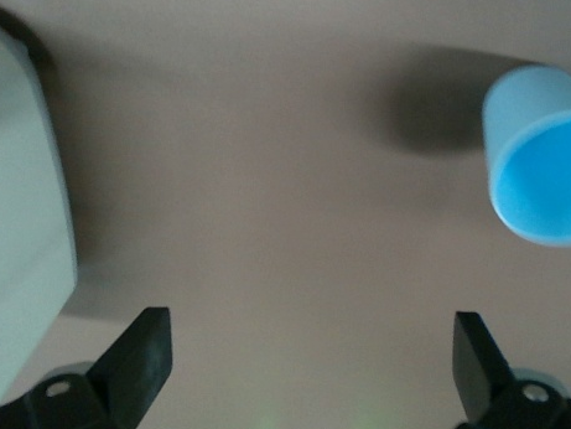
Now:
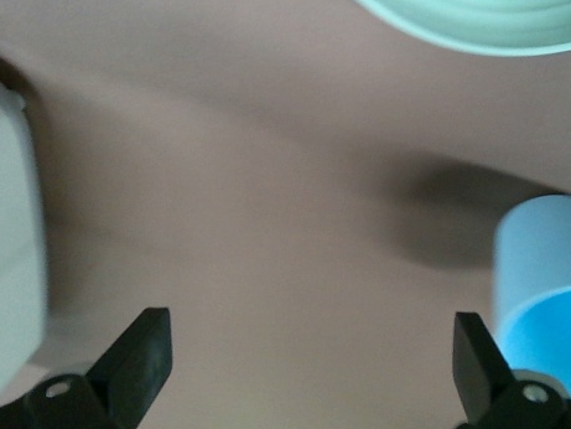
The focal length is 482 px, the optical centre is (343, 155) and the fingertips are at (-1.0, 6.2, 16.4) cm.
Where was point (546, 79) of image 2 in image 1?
out of view
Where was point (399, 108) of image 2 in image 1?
[380, 3]
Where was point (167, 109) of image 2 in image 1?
[165, 38]
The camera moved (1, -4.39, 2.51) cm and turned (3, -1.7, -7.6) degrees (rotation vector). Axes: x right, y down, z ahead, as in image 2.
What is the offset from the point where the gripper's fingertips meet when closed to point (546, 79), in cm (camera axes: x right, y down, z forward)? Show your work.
Same point in image 1: out of view, so can't triangulate
Estimated depth ≈ 23.3 cm
Right of the camera = (x − centre x) × depth ÷ focal length = (546 − 343) × 23.3 ÷ 482 = 9.8 cm
Down from the camera = (y − centre y) × depth ÷ focal length = (79 − 155) × 23.3 ÷ 482 = -3.7 cm
Offset = (right, down, depth) − fingertips = (9.8, -3.7, 23.3) − (-1.0, 6.2, 16.4) = (10.8, -9.9, 6.9) cm
Between the fingers? no
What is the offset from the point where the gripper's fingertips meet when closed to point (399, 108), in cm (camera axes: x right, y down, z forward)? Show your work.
Same point in image 1: (380, 3)
Lens distortion: small
With the camera's turn undone = (380, 3) rotated by (-3, 1.7, 7.6) degrees = (412, 37)
Shift in y = 37 − 108 = -71 px
Pixels from centre = 37 − 155 = -118 px
Depth = (focal length × move down − pixels from centre × move ahead) ÷ shift = (482 × (-4.39) − (-118) × 2.51) ÷ (-71) = (-2115.98 − (-296.18)) ÷ (-71) = -1819.8 ÷ (-71) = 25.6 cm
Right of the camera = (x − centre x) × depth ÷ focal length = (399 − 343) × 25.6 ÷ 482 = 3.0 cm
Down from the camera = (y − centre y) × depth ÷ focal length = (108 − 155) × 25.6 ÷ 482 = -2.5 cm
Offset = (right, down, depth) − fingertips = (3.0, -2.5, 25.6) − (-1.0, 6.2, 16.4) = (4.0, -8.7, 9.2) cm
Between the fingers? no
